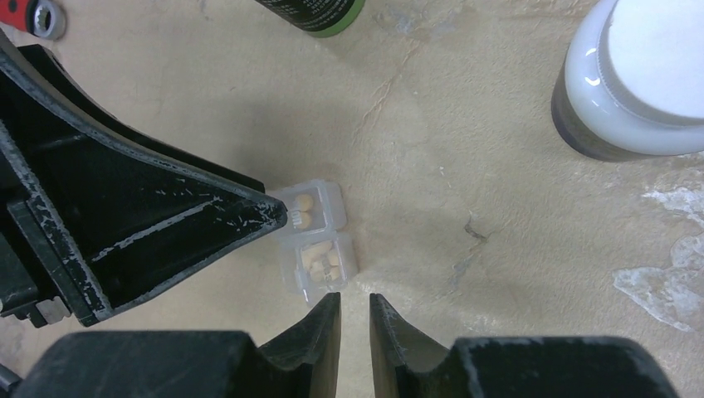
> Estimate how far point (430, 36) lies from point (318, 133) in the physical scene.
8.0 cm.
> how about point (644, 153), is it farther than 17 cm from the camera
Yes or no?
No.
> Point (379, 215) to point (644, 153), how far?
12.2 cm.
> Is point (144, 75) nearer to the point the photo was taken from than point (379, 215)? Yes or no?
No.
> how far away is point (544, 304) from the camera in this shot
16.7 cm.
